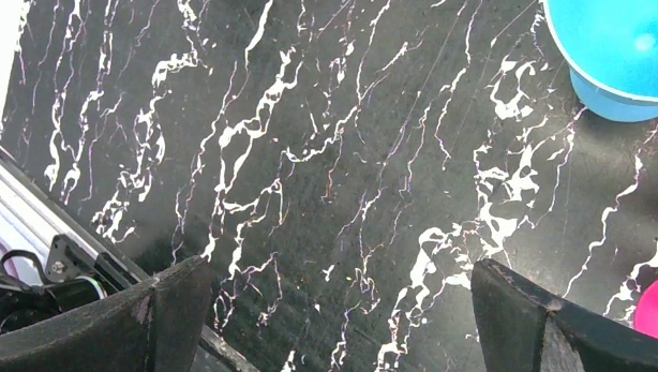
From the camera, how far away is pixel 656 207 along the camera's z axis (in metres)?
0.28

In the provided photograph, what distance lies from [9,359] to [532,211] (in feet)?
1.01

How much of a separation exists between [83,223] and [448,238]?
44.0 centimetres

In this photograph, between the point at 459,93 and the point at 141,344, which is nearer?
the point at 141,344

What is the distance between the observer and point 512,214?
1.047 feet

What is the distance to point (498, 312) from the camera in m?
0.12

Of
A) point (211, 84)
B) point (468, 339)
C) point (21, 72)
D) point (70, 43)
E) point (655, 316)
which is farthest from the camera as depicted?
point (21, 72)

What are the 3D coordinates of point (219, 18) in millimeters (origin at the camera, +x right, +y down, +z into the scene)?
(-100, -153, 443)

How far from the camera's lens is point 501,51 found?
319mm

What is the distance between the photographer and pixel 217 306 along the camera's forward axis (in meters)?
0.47

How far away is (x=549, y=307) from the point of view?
93 millimetres

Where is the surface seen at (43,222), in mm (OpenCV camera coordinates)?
(-356, 47, 603)

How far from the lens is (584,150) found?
11.59 inches

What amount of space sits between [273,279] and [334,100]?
0.17 metres

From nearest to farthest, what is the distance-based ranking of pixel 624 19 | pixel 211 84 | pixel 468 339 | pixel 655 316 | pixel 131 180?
pixel 624 19 → pixel 655 316 → pixel 468 339 → pixel 211 84 → pixel 131 180

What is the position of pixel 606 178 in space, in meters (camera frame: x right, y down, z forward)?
(0.180, -0.005, 0.289)

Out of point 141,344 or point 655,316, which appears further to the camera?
point 655,316

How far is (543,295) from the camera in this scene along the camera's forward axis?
0.334ft

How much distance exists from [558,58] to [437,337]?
0.22 meters

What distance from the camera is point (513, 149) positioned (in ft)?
1.04

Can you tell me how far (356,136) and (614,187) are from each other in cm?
19.0

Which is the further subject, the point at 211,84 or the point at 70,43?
the point at 70,43

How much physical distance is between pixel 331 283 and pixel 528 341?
0.31 m
